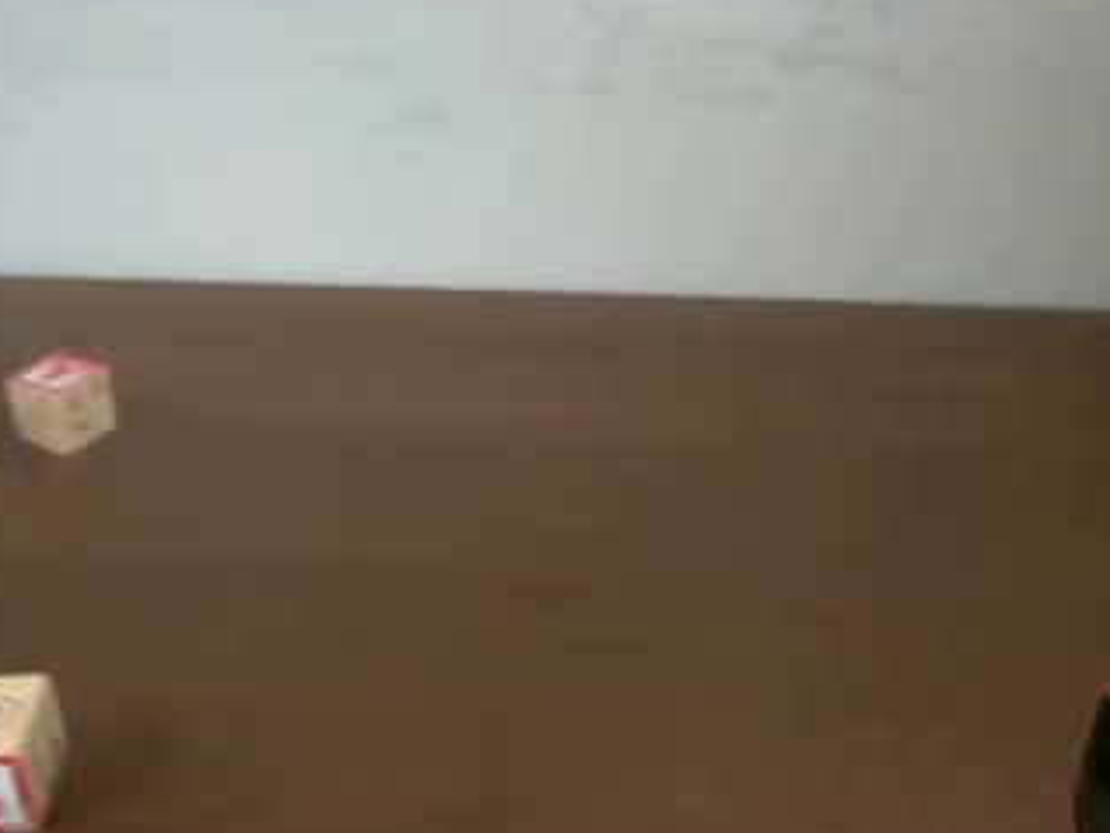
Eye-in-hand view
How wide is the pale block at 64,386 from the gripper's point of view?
4.2 centimeters.
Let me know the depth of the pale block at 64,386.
48.5 centimeters.
